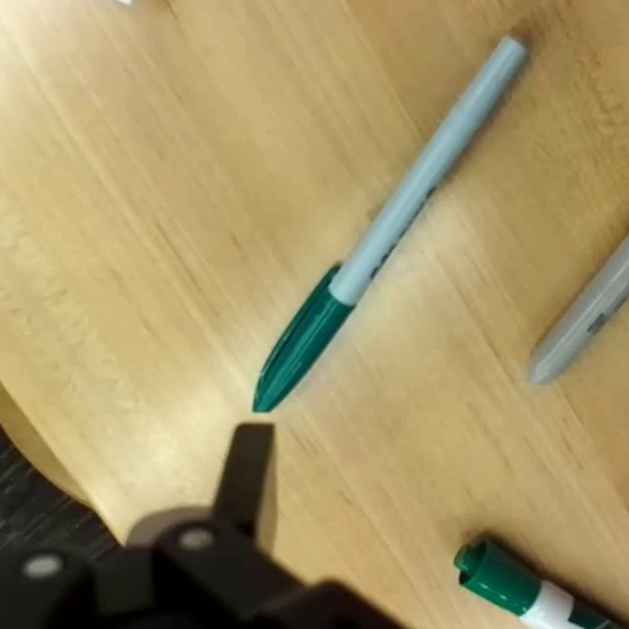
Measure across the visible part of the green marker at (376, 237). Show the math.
Actual span ≈ 14.1 cm
Edge pixels: (253, 410), (517, 41)
Span in pixels = sqrt((517 - 253)^2 + (410 - 41)^2) = 454 px
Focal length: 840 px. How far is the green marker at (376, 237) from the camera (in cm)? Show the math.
Depth = focal length * actual span / span in pixels = 840 * 14.1 / 454 = 26.1 cm
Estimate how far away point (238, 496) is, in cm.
12.6
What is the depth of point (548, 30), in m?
0.23
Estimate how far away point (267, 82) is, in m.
0.25
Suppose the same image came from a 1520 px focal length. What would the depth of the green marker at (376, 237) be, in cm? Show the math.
Depth = focal length * actual span / span in pixels = 1520 * 14.1 / 454 = 47.2 cm
